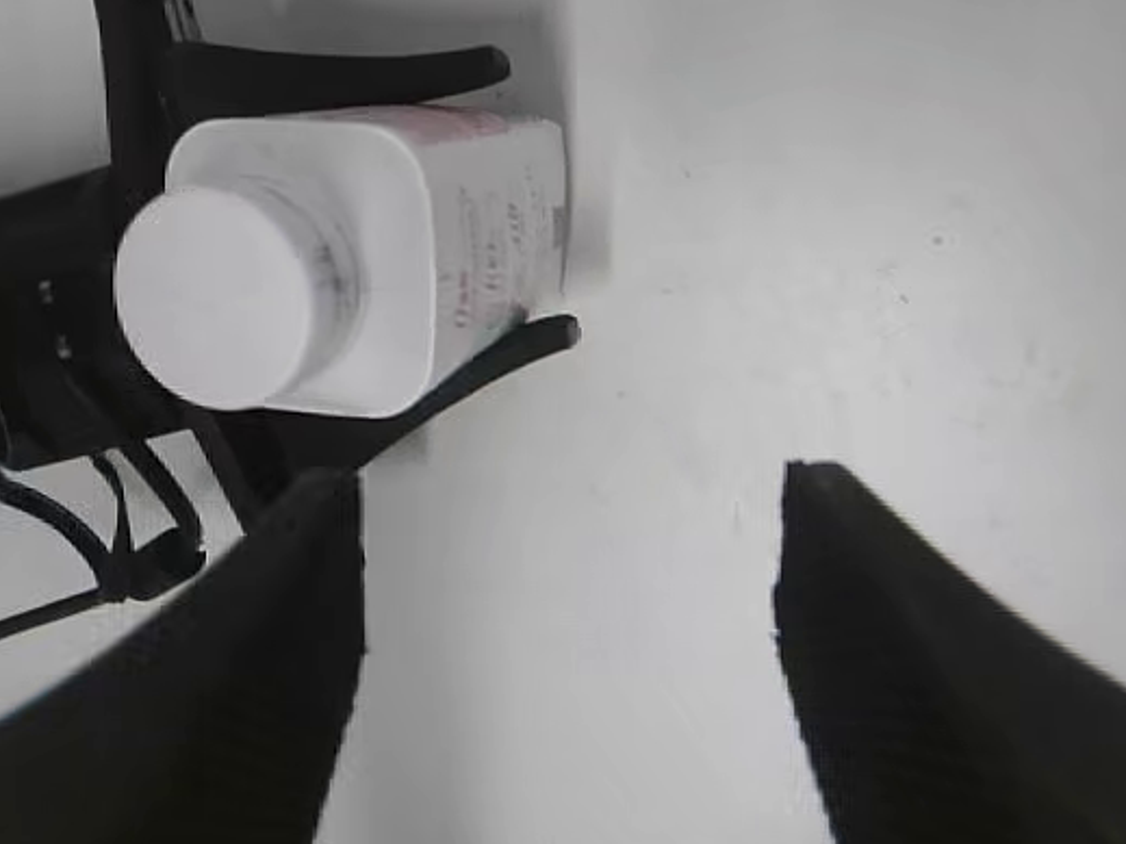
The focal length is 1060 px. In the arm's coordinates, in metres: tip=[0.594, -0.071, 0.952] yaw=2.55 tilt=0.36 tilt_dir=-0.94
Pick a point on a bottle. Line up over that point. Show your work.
Bottle: at (324, 263)
Going straight down, the gripper lands at: (782, 233)
Gap right in the picture: about -0.057 m
Gap up in the picture: about 0.017 m (measured in the arm's xy plane; from this camera angle, the point appears below the landing spot)
Picture right, in the arm's axes = (cos(yaw), sin(yaw)) = (cos(2.55), sin(2.55)) = (-0.830, 0.558)
Picture up, in the arm's axes = (-sin(yaw), cos(yaw)) = (-0.558, -0.830)
Move = gap right * picture right + gap up * picture up = -0.057 * (-0.830, 0.558) + 0.017 * (-0.558, -0.830) = (0.038, -0.046) m
Target = tip + move = (0.594, -0.071) + (0.038, -0.046) = (0.632, -0.117) m
Distance to move = sqrt(0.038^2 + (-0.046)^2) = 0.060 m
Lined up already (within 0.02 m)? 0.060 >= 0.02, so no
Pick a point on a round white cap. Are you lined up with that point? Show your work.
Round white cap: at (233, 298)
Going straight down, the gripper lands at: (782, 233)
Gap right in the picture: about -0.073 m
Gap up in the picture: about 0.011 m (measured in the arm's xy plane; from this camera angle, the point appears below the landing spot)
Picture right, in the arm's axes = (cos(yaw), sin(yaw)) = (cos(2.55), sin(2.55)) = (-0.830, 0.558)
Picture up, in the arm's axes = (-sin(yaw), cos(yaw)) = (-0.558, -0.830)
Move = gap right * picture right + gap up * picture up = -0.073 * (-0.830, 0.558) + 0.011 * (-0.558, -0.830) = (0.054, -0.050) m
Target = tip + move = (0.594, -0.071) + (0.054, -0.050) = (0.648, -0.121) m
Distance to move = sqrt(0.054^2 + (-0.050)^2) = 0.074 m
Lined up (within 0.02 m)? 0.074 >= 0.02, so no
